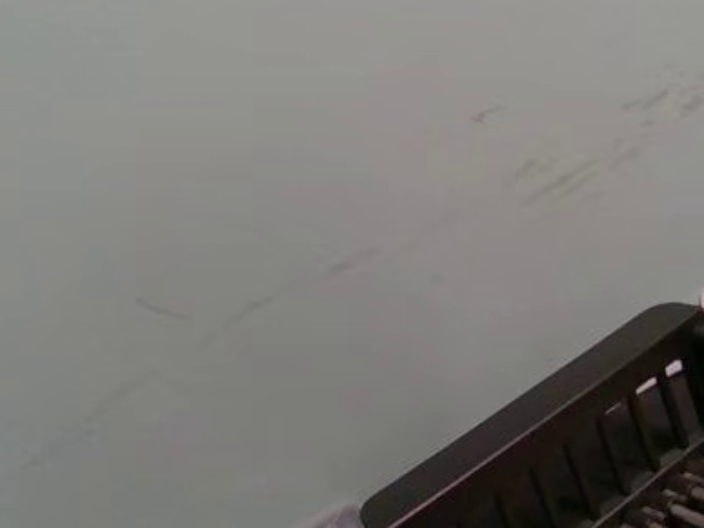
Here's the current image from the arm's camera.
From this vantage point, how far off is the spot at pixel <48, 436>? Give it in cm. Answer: 38.4 centimetres or so.
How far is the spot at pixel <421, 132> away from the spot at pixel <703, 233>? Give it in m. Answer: 0.244 metres
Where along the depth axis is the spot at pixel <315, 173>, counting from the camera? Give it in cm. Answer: Maybe 40.9 centimetres.
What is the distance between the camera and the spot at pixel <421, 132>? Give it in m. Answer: It's roughly 0.429 metres from the lens.
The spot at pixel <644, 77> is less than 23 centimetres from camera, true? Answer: No.
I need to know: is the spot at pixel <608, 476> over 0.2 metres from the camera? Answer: Yes.
